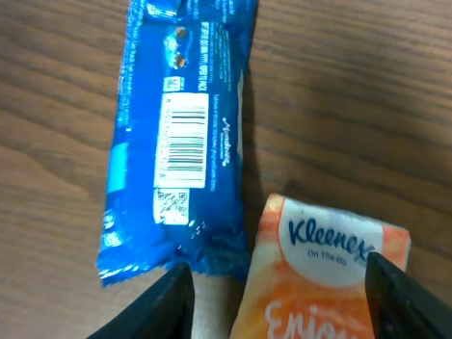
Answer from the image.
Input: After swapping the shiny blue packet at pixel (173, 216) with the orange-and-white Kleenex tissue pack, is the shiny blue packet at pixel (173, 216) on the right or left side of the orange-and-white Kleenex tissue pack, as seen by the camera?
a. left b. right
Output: b
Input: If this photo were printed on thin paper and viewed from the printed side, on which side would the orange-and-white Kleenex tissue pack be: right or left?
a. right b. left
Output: a
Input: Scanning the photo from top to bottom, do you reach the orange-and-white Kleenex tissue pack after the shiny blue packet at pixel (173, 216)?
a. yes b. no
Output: a
